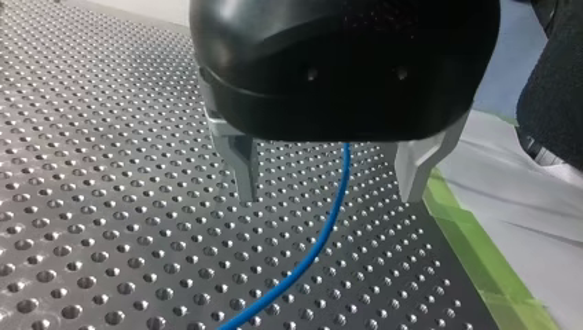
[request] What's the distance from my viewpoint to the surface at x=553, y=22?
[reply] 107.7 centimeters
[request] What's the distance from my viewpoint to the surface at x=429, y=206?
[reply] 40.1 centimeters
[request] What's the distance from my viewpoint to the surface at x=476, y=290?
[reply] 30.6 centimeters
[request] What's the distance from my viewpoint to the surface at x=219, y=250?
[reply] 26.7 centimeters
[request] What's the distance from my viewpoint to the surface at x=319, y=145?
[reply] 45.5 centimeters
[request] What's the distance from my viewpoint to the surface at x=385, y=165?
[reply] 45.5 centimeters
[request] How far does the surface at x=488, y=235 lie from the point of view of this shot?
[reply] 38.5 centimeters
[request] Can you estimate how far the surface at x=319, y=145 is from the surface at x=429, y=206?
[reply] 13.2 centimeters
